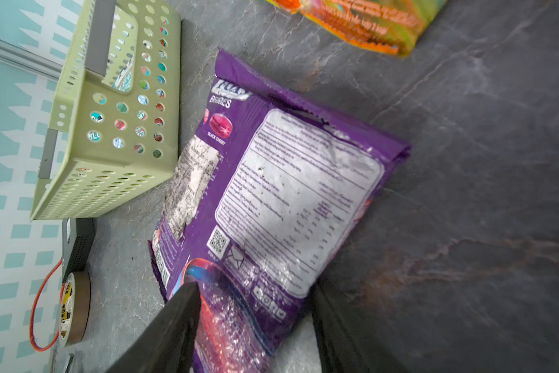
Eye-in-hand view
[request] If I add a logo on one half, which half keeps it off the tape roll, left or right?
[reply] right
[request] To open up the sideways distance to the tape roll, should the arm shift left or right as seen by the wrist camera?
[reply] right
